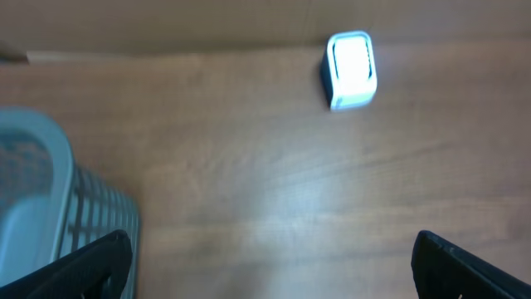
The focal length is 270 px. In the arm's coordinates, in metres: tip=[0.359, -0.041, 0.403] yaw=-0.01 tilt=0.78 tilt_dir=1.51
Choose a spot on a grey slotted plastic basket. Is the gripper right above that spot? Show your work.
Grey slotted plastic basket: pixel (61, 208)
Going straight down, the gripper lands at: (253, 242)
Error right in the picture: about -0.165 m
Error up in the picture: about 0.025 m
Picture right, in the arm's axes = (cos(yaw), sin(yaw)) = (cos(-0.01), sin(-0.01)) = (1.000, -0.010)
Picture up, in the arm's axes = (-sin(yaw), cos(yaw)) = (0.010, 1.000)
Move = error right * picture right + error up * picture up = -0.165 * (1.000, -0.010) + 0.025 * (0.010, 1.000) = (-0.165, 0.027) m
Goal = tip + move = (0.359, -0.041) + (-0.165, 0.027) = (0.194, -0.014) m
Length of the move = sqrt((-0.165)^2 + 0.027^2) = 0.167 m
Lined up (within 0.02 m)? 0.167 >= 0.02, so no
